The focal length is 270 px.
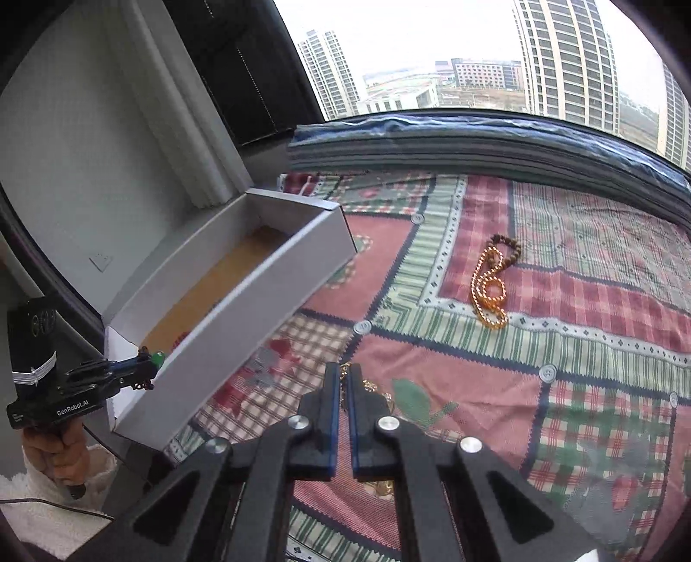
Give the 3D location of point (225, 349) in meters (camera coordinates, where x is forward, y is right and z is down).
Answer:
(0.342, -0.162, 0.072)

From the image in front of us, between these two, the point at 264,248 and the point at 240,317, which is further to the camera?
the point at 264,248

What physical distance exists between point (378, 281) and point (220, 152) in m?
0.783

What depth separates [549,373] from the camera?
224mm

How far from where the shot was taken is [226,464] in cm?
6.1

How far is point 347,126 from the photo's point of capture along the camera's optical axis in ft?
2.052

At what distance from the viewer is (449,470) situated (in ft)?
0.202

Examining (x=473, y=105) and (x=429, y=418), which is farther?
(x=473, y=105)

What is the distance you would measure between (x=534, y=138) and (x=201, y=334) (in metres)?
0.698

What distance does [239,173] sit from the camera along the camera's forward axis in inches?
33.11

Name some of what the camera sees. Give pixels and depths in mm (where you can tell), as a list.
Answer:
- box (242, 311): 340 mm
- gold chain (369, 385)

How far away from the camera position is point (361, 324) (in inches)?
14.00

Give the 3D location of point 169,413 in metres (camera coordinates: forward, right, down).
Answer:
(0.302, -0.252, 0.169)

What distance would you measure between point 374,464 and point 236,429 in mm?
305

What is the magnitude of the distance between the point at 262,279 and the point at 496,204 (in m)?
0.434

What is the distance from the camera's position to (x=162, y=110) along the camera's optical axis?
0.603 metres

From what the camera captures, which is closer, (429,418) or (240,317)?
(429,418)

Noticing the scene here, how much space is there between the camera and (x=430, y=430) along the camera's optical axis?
0.241 metres
